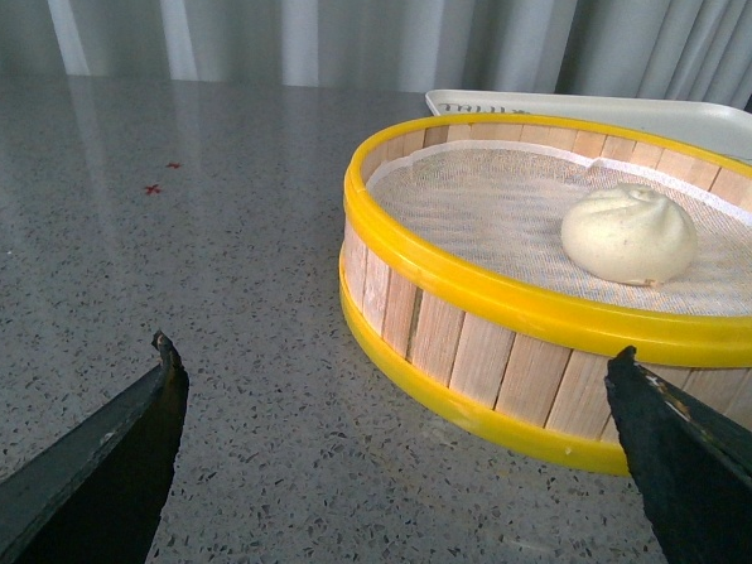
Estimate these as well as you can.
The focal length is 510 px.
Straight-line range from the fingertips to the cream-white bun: 0.18 metres.
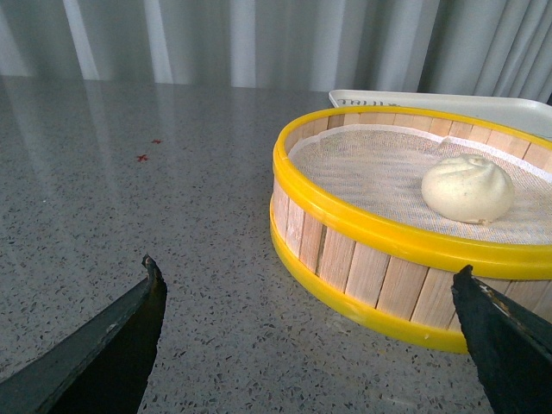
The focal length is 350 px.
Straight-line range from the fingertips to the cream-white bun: 0.18 metres.
